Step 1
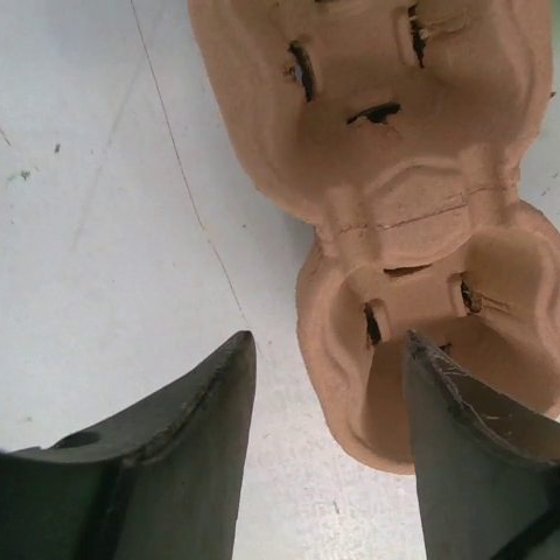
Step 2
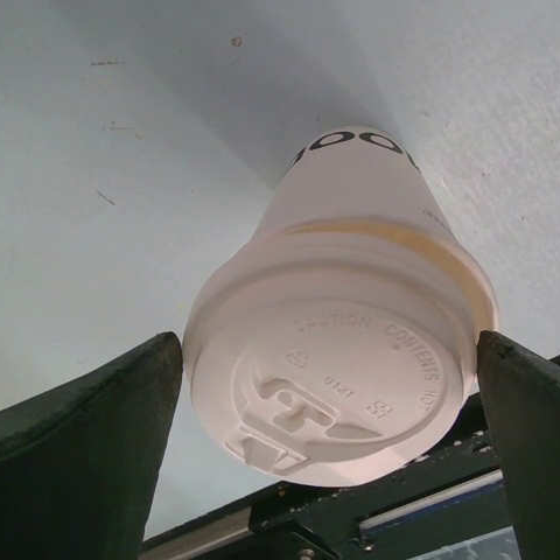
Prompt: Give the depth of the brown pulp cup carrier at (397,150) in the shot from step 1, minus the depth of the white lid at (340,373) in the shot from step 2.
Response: 31 mm

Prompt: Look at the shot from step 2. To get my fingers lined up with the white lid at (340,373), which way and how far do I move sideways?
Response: right by 3 mm

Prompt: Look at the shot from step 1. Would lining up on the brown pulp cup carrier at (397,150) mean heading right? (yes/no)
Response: yes

